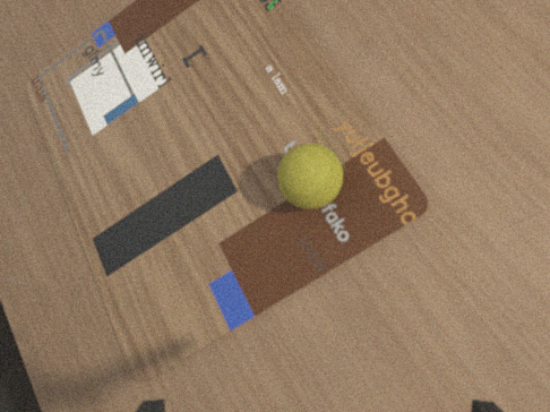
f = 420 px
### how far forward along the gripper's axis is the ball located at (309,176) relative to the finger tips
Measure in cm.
14.1 centimeters

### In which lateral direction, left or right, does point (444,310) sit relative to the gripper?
right

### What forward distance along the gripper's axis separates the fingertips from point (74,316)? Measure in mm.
202 millimeters

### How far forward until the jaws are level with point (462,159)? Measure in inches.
6.4 inches

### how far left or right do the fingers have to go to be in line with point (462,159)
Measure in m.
right: 0.106 meters

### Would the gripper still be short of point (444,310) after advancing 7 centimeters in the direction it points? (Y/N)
Y

